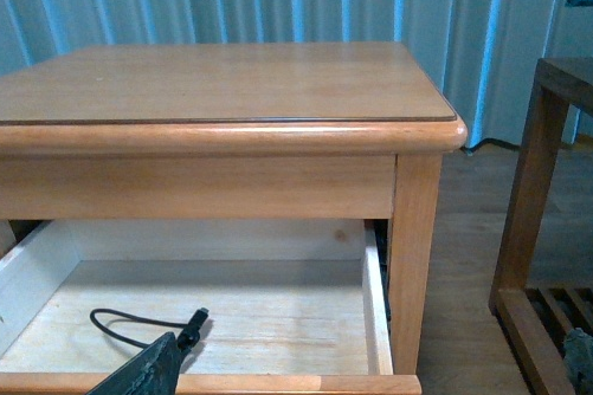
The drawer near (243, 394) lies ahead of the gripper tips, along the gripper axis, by 104 millimeters.
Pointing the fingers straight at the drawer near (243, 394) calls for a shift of 54 millimeters left and 133 millimeters down.
